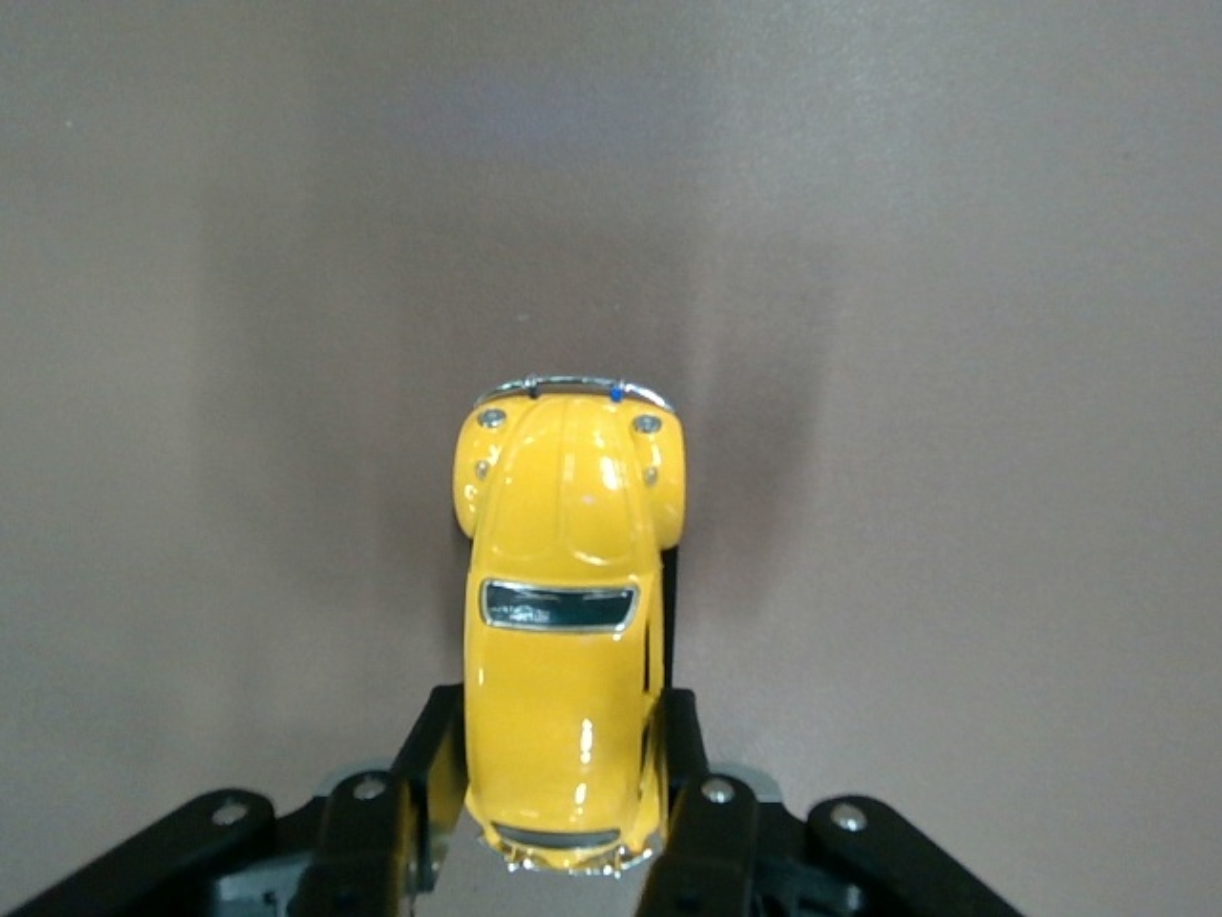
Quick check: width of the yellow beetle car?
3.8 cm.
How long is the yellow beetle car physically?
9.9 cm.
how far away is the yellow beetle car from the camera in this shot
13.6 cm.
